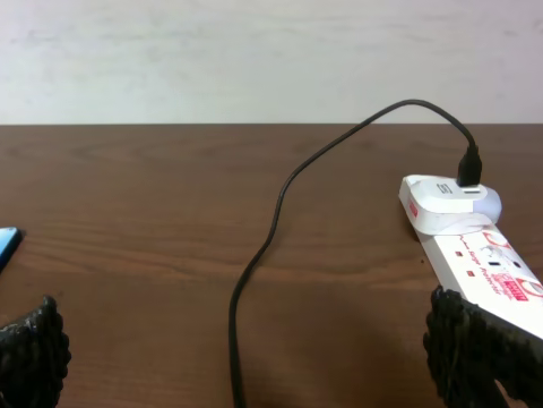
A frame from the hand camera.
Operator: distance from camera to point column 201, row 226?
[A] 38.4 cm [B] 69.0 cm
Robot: [A] 38.4 cm
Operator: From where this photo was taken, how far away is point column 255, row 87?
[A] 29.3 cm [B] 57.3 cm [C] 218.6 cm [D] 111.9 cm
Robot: [B] 57.3 cm
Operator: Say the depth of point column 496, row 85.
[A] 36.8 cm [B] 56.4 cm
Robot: [B] 56.4 cm
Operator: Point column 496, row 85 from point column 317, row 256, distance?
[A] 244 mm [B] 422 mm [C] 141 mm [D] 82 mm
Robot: [B] 422 mm
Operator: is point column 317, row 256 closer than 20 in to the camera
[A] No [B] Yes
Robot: [B] Yes
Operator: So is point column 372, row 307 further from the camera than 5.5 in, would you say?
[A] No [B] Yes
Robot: [B] Yes
